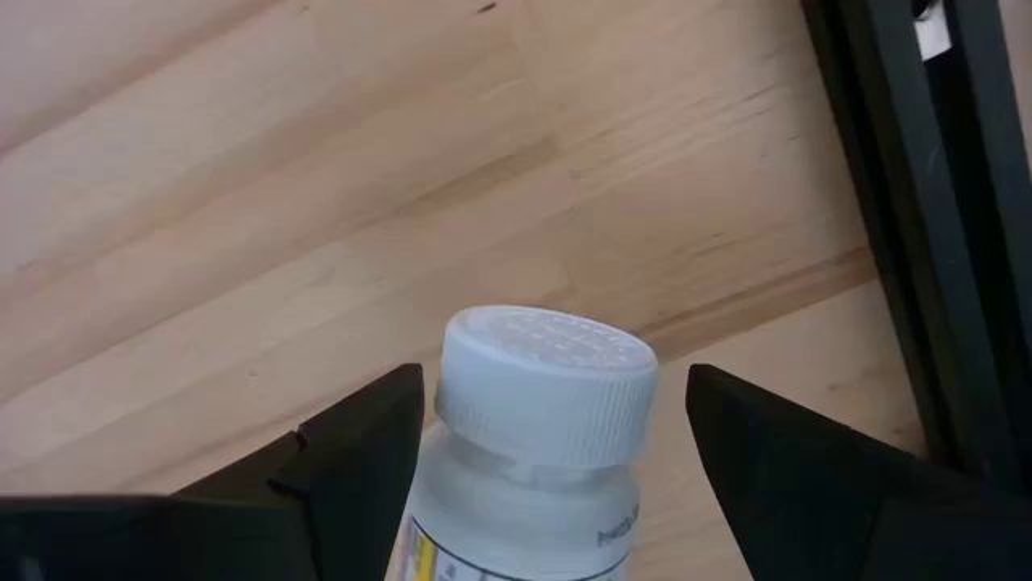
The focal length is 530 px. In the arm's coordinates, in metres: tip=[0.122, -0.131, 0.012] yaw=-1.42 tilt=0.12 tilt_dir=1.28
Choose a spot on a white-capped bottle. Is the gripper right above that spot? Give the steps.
White-capped bottle: pixel (540, 410)
Going straight down, the gripper lands at: (562, 384)
Error right in the image ≈ -0.004 m
Error up in the image ≈ 0.004 m
Image right, in the arm's axes = (cos(yaw), sin(yaw)) = (cos(-1.42), sin(-1.42)) = (0.150, -0.989)
Image up, in the arm's axes = (-sin(yaw), cos(yaw)) = (0.989, 0.150)
Move = error right × image right + error up × image up = -0.004 × (0.150, -0.989) + 0.004 × (0.989, 0.150) = (0.003, 0.005) m
Target = tip + move = (0.122, -0.131) + (0.003, 0.005) = (0.125, -0.126) m
Distance to move = √(0.003² + 0.005²) = 0.006 m
Lined up (within 0.02 m)? 0.006 < 0.02, so yes
